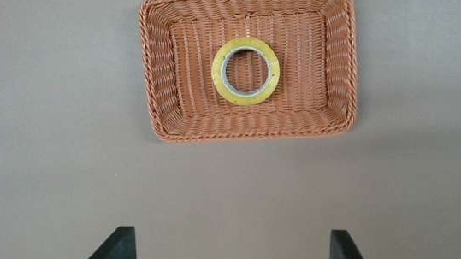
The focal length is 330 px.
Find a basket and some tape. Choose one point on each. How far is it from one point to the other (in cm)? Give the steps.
Basket: pixel (304, 20), depth ≈ 57.8 cm
Tape: pixel (237, 45), depth ≈ 53.9 cm
Difference across the image ≈ 12.6 cm
Depth difference = 57.8 − 53.9 = 3.9 cm
Total distance = √(difference across the image² + depth difference²) = √(12.6² + 3.9²) = 13.2 cm
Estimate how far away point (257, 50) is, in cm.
54.2
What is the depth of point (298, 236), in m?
0.644
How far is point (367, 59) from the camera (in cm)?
58.9
